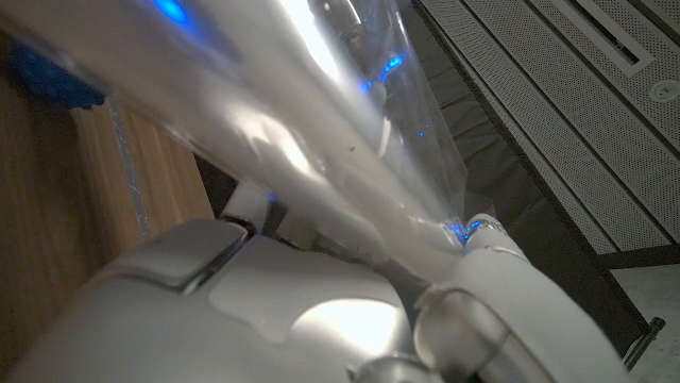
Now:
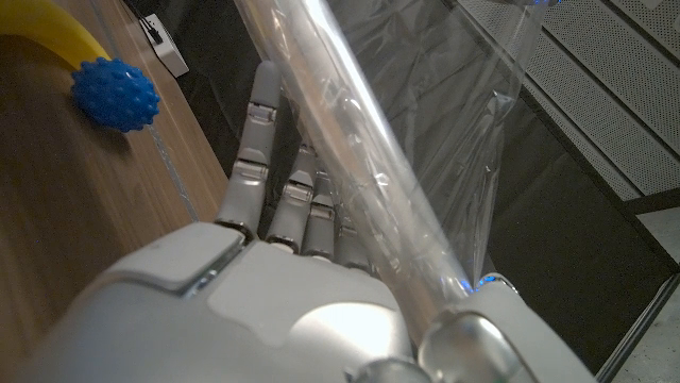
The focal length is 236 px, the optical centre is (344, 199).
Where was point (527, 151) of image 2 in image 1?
[508, 192]
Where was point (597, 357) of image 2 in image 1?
out of view
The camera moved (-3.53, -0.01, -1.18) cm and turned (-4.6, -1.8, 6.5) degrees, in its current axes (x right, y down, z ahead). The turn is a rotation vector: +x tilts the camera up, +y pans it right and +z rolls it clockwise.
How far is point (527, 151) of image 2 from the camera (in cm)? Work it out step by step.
In image 1: (508, 192)
Lens distortion: small
With the camera's turn undone = (508, 192) rotated by (4.6, 1.8, -6.5) degrees = (518, 153)
Shift in x = 518 - 527 = -9 px, too small to triangulate
Depth ≈ 66.8 cm
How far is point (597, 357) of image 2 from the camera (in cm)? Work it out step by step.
In image 1: out of view, so can't triangulate
Depth ≈ 54.7 cm
